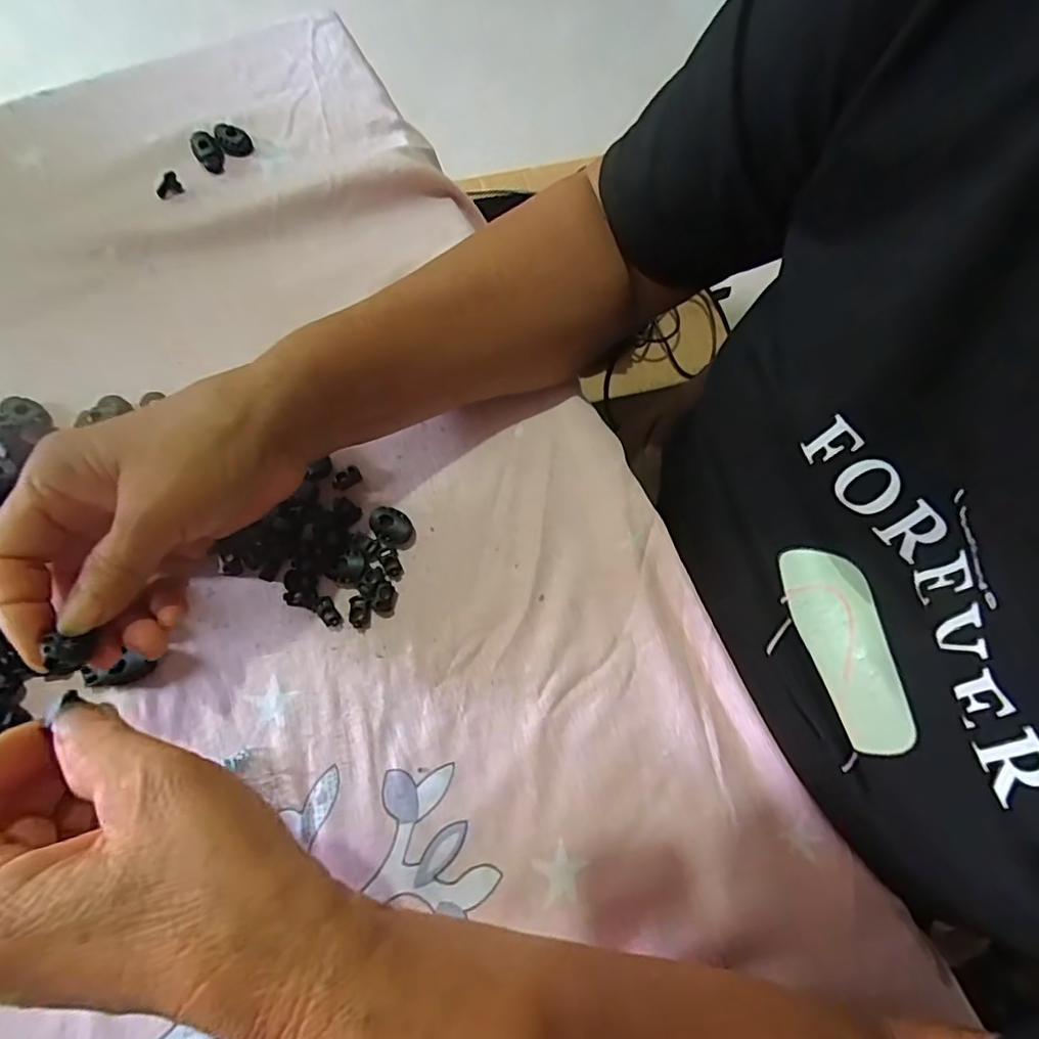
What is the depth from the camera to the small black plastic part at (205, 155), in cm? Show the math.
Opposite edges: (195, 131), (220, 174)
Real span across the view ≈ 3.3 cm
Span in pixels = √((220 − 195)² + (174 − 131)²) = 50 px
Focal length ≈ 580 px
Distance from the camera = focal length × real span / span in pixels = 580 × 3.3 / 50 = 38.3 cm
